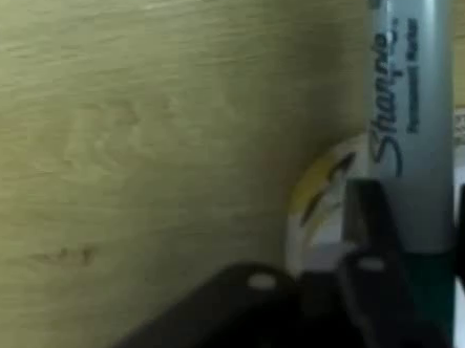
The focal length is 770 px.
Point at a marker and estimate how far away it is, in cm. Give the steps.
Pixel: (409, 148)
Endpoints: (370, 86), (452, 85)
Size in the image = sqrt((452 - 370)^2 + (86 - 85)^2) = 82 px
Actual size: about 1.7 cm
Depth = focal length * actual size / size in the image = 770 * 1.7 / 82 = 16.0 cm
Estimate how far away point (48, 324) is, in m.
0.366
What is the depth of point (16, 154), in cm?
32.9
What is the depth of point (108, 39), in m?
0.317
